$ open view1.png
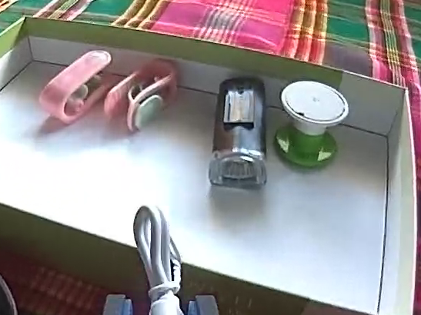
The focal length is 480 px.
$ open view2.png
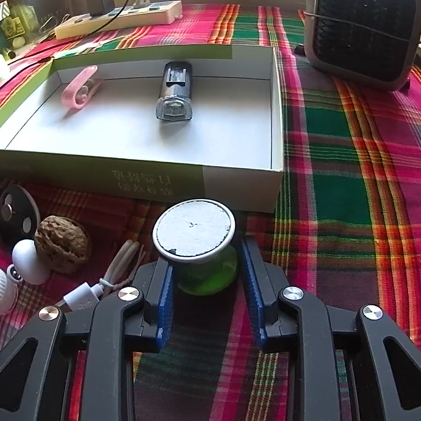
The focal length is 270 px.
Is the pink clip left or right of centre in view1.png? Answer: Left.
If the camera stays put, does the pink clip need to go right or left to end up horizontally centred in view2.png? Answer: Right.
